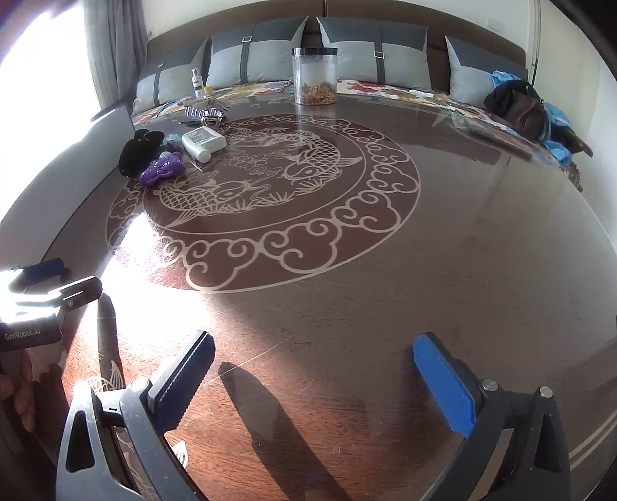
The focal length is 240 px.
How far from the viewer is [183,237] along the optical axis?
0.543 feet

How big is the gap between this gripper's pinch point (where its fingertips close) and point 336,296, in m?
0.023

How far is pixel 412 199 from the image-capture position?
185 mm

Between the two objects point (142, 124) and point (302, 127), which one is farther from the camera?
point (142, 124)

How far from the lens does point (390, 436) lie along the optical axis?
3.34 inches

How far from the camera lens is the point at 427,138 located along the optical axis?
0.896 feet

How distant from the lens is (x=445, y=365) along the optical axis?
0.076 metres

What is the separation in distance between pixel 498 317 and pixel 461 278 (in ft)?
0.124

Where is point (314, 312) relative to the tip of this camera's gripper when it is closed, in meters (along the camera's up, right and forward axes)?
(0.011, 0.000, -0.002)

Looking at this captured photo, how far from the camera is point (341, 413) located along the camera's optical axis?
94 mm

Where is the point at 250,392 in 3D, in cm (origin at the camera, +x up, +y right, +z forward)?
(-6.2, -3.0, 10.1)

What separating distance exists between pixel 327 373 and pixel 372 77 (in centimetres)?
123.4

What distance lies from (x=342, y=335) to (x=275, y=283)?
0.049 m

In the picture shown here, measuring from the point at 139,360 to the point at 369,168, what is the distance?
9.70 inches

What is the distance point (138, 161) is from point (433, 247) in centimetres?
36.4

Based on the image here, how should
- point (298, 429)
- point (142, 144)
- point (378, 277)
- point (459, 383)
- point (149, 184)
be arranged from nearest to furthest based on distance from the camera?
1. point (459, 383)
2. point (298, 429)
3. point (378, 277)
4. point (149, 184)
5. point (142, 144)

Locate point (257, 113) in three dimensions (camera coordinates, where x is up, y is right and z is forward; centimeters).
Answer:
(26.6, -9.6, 34.9)

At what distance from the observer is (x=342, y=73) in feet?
2.822

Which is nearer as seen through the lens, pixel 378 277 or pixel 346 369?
pixel 346 369

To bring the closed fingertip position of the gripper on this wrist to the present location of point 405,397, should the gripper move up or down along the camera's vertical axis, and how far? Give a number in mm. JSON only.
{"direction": "down", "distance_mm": 28}

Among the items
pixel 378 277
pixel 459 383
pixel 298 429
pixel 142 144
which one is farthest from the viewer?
pixel 142 144

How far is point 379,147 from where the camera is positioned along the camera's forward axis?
0.246 metres

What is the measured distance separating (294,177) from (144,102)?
1644 millimetres

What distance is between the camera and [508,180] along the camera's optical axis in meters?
0.220

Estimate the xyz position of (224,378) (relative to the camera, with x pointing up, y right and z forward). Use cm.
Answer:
(-5.8, -4.4, 10.5)

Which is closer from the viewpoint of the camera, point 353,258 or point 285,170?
point 353,258

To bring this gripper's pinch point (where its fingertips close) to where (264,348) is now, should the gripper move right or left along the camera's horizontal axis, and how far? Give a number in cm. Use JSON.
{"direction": "left", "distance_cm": 2.6}
